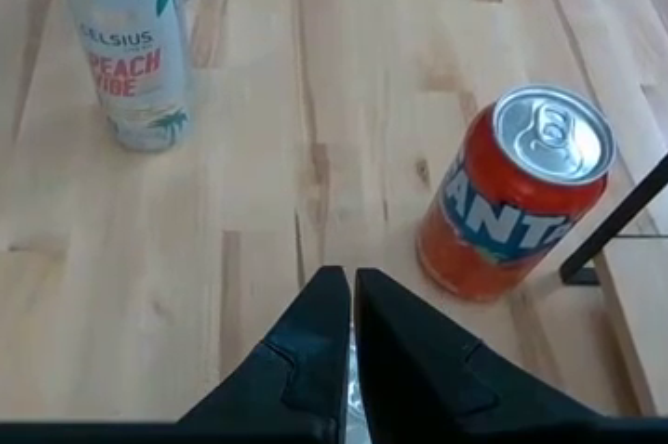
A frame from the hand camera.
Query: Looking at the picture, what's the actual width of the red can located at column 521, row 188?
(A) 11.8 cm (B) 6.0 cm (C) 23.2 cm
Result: B
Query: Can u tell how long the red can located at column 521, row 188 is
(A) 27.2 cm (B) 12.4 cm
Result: B
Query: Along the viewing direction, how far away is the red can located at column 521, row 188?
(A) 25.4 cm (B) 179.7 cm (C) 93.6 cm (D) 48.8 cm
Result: A
